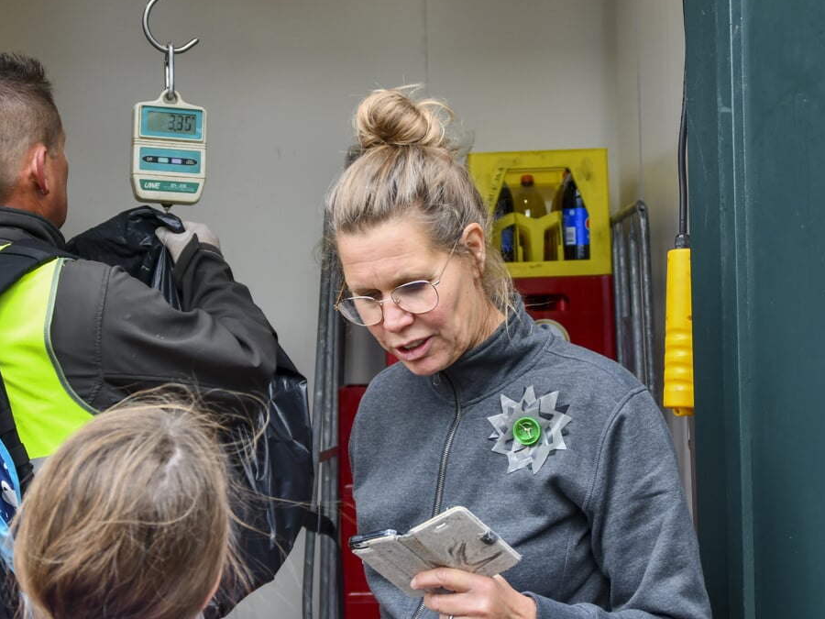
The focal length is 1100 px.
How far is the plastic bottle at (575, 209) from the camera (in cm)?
266.8
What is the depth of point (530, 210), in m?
2.758
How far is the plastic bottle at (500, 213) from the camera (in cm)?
274.6
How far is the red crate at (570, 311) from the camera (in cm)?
267.4
